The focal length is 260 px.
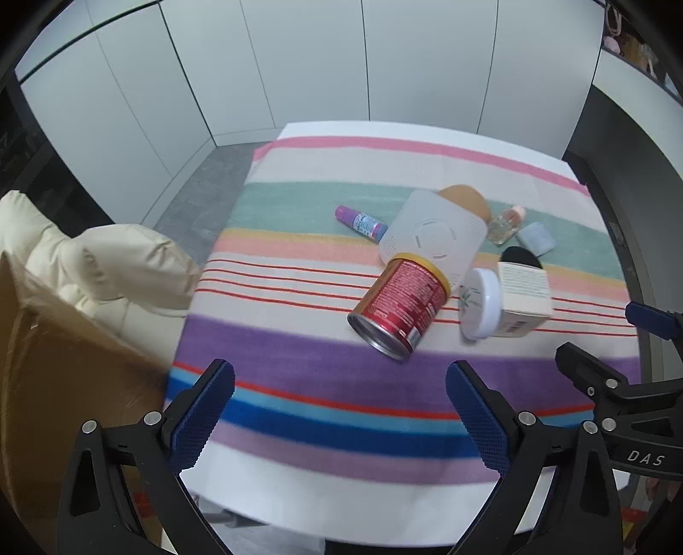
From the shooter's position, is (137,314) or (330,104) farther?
(330,104)

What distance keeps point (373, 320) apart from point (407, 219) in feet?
0.346

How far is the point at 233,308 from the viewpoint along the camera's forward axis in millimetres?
237

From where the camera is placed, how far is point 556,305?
8.06 inches

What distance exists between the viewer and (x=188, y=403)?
0.235ft

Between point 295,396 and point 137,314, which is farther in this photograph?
point 137,314

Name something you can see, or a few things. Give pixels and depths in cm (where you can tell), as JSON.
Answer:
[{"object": "cardboard box", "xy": [56, 384]}, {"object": "purple tube", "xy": [361, 222], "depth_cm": 25.3}]

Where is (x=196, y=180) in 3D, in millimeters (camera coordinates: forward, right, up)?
(1108, -730, 546)

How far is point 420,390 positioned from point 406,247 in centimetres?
12.0

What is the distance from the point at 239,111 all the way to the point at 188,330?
49.79 inches

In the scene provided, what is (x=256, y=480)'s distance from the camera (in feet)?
0.540

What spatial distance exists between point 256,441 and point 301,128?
0.445 m

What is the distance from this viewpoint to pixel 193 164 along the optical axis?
3.691 ft

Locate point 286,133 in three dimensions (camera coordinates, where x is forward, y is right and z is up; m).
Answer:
(0.380, -0.090, 0.260)

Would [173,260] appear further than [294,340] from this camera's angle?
Yes

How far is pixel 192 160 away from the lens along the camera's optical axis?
111.1 centimetres

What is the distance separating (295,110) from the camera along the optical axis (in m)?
0.989

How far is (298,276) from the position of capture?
247mm
